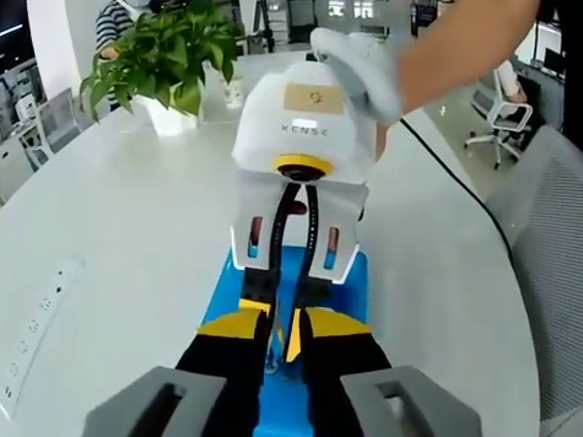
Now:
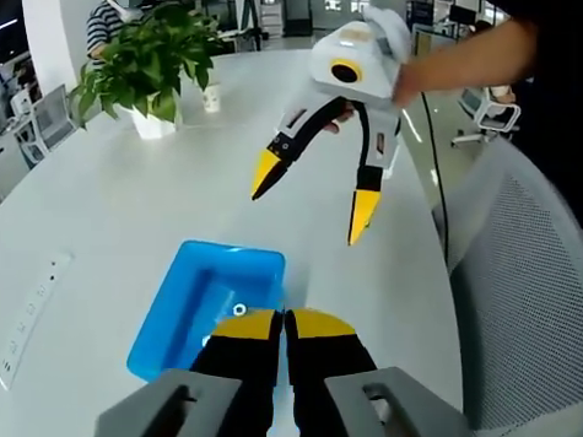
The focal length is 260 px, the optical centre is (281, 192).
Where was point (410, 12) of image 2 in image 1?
[414, 16]
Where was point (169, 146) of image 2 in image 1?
[190, 143]
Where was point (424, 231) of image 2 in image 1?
[481, 223]
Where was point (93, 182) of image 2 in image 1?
[106, 181]
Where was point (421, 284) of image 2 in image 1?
[490, 276]
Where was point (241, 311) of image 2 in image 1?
hidden
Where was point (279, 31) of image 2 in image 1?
[284, 37]
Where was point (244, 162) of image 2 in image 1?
hidden
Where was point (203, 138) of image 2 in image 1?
[229, 133]
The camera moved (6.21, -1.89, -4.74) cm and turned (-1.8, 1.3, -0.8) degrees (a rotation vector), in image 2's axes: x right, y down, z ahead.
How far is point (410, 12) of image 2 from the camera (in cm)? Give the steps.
In image 1: (414, 16)
Lens distortion: too large to triangulate
Depth ≈ 416.7 cm
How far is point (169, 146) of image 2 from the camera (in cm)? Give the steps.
In image 1: (190, 143)
Lens distortion: too large to triangulate
Depth ≈ 58.7 cm
